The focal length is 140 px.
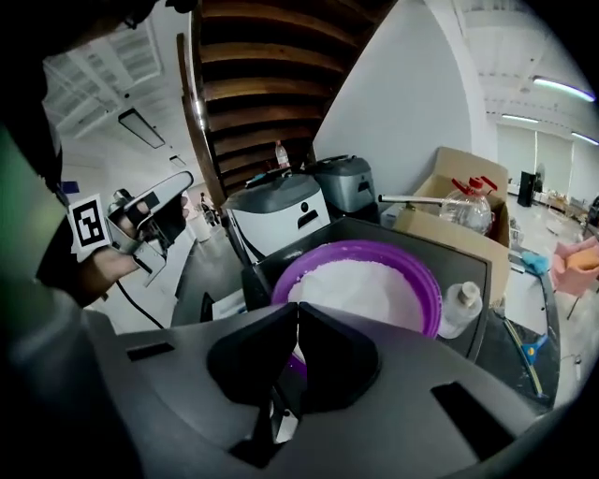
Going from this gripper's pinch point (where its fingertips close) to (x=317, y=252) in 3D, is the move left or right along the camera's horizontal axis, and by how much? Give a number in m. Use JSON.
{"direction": "right", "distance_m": 0.032}

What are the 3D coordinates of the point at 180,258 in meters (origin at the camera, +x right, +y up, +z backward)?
(-2.345, -0.470, -2.262)

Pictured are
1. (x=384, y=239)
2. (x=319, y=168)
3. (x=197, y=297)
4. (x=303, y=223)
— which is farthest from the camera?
(x=197, y=297)

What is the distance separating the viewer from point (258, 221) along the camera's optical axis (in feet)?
2.089

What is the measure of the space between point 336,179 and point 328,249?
3.112ft

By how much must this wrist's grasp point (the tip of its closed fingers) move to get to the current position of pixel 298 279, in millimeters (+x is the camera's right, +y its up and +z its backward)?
(4, -8, -81)

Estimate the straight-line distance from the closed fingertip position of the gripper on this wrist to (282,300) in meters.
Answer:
0.059

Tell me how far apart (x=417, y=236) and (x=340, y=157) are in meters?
1.092

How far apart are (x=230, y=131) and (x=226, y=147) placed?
0.161m

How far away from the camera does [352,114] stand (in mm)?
1073

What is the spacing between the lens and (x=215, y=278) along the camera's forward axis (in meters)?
1.844

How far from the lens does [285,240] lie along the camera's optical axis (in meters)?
0.687

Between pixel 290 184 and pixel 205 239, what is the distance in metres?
4.120

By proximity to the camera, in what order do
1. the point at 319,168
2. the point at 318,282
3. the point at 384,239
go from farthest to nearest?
1. the point at 319,168
2. the point at 384,239
3. the point at 318,282

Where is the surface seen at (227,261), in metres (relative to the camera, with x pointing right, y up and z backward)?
(-1.195, -0.444, -2.173)

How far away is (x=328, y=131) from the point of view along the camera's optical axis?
138.7cm

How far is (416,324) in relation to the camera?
0.359ft

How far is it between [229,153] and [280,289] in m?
1.538

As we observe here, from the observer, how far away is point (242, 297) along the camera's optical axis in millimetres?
428

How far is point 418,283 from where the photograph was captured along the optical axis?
0.125 meters

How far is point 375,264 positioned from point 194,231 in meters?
4.549

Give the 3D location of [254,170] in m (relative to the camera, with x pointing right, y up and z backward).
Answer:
(-0.604, 0.844, -1.721)

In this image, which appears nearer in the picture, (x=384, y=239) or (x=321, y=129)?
(x=384, y=239)

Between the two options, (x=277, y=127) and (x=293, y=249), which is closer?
(x=293, y=249)

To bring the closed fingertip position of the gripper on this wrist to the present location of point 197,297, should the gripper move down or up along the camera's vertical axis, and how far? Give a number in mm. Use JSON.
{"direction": "down", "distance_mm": 781}

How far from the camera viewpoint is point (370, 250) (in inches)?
7.35

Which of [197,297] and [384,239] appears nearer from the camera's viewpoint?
[384,239]
